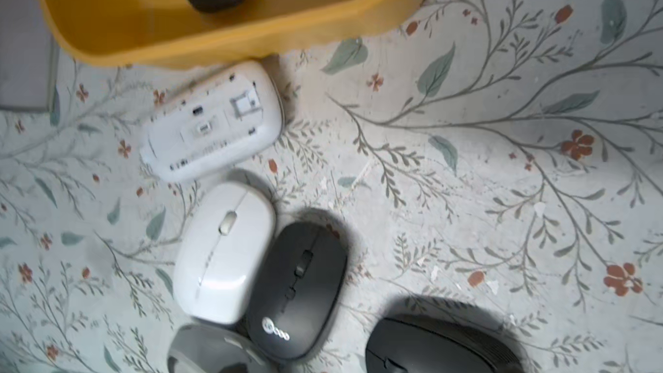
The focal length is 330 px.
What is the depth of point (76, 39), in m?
0.208
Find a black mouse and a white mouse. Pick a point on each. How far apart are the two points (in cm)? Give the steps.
Black mouse: pixel (432, 362), depth ≈ 19.7 cm
White mouse: pixel (227, 238), depth ≈ 22.8 cm
Difference across the image ≈ 15.2 cm
Depth difference = 22.8 - 19.7 = 3.1 cm
Distance = √(difference across the image² + depth difference²) = √(15.2² + 3.1²) = 15.5 cm
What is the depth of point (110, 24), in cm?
23.0
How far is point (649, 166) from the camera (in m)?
0.181
